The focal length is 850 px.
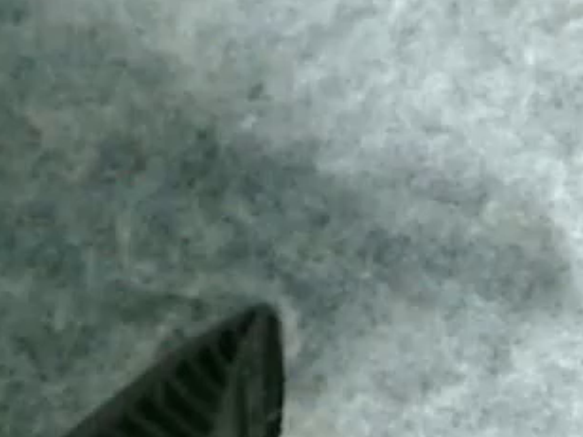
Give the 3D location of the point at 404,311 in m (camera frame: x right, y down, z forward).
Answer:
(0.018, 0.015, 0.136)

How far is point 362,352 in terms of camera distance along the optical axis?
135 mm

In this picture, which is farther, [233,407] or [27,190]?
[27,190]

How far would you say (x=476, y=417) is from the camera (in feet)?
0.45

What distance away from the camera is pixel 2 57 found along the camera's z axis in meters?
0.13

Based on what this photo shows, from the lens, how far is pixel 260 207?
0.442ft

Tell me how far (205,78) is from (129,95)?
12 mm

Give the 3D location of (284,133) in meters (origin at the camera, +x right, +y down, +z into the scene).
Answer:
(-0.001, -0.014, 0.136)

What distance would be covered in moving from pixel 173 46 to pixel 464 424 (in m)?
0.08

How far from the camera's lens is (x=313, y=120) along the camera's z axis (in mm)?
136

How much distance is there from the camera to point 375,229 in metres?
0.14

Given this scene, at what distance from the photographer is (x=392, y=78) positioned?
138 mm

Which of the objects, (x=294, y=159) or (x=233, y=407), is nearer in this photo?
(x=233, y=407)

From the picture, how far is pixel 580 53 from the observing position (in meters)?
0.14

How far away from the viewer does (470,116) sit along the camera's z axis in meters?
0.14

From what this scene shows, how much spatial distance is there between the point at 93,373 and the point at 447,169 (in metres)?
0.06

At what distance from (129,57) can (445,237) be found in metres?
0.06

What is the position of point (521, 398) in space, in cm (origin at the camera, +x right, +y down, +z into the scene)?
(3.7, 2.9, 13.7)

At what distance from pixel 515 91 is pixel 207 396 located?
0.235 ft

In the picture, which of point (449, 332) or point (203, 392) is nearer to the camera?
point (203, 392)

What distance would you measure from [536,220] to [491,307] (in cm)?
1.6
